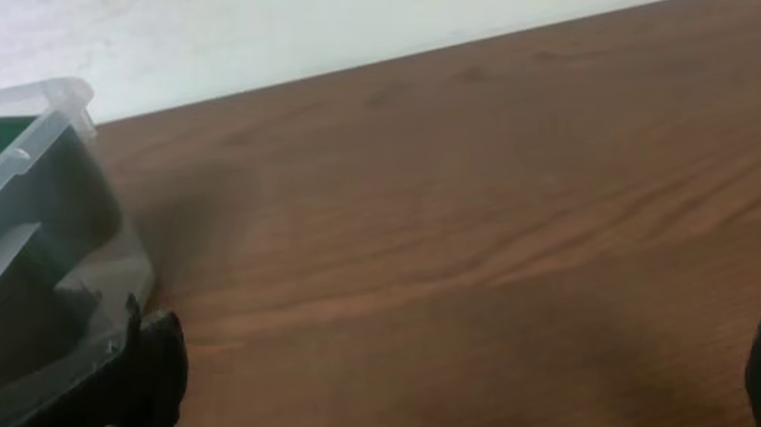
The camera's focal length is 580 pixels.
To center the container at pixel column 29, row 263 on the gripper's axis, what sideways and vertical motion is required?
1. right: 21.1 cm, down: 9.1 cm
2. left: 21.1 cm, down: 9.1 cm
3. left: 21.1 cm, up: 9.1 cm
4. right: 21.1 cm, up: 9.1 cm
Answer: 2.
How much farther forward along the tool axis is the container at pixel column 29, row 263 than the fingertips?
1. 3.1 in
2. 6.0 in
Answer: 2.
